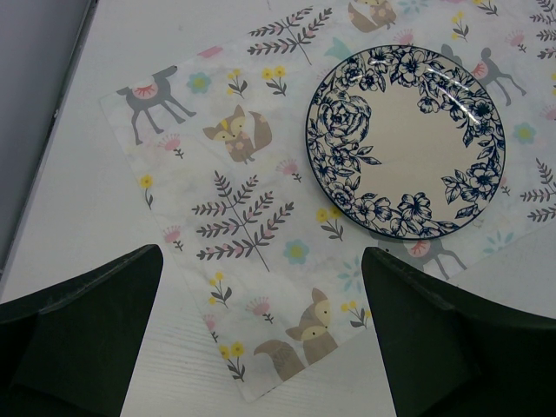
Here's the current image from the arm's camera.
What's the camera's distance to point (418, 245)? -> 35.6 cm
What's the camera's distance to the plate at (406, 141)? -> 37.1 cm
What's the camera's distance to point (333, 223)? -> 35.5 cm
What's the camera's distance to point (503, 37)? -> 40.1 cm
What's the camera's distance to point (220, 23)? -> 38.9 cm
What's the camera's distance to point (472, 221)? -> 36.4 cm
